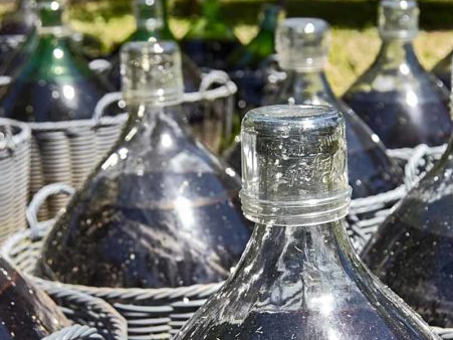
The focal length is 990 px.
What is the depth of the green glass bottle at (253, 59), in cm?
340.0
